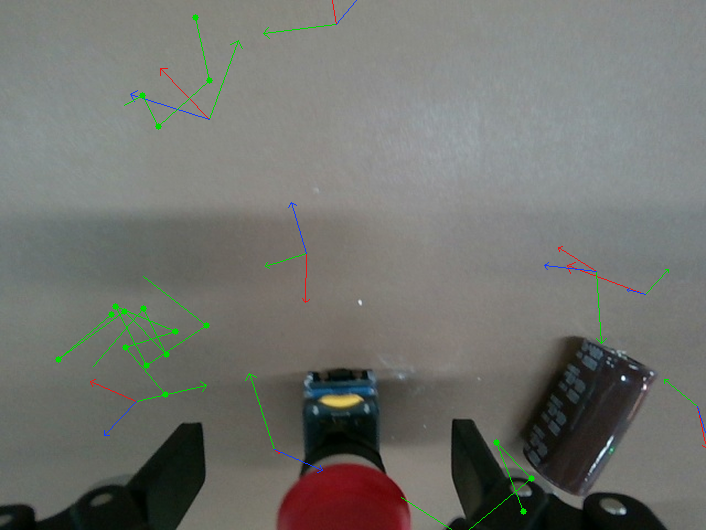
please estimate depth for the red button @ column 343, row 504 0.119 m.
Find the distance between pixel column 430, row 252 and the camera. 0.186 m.
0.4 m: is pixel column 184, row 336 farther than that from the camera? Nope.
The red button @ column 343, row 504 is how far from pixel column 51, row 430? 0.153 m.
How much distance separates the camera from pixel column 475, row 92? 0.174 m.
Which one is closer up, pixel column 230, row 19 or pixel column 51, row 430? Pixel column 230, row 19.
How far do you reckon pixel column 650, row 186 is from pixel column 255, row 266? 0.176 m.
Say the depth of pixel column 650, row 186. 0.186 m.
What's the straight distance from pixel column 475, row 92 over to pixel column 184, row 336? 0.161 m.
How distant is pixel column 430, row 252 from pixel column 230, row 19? 0.123 m.
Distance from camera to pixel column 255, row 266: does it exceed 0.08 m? Yep.
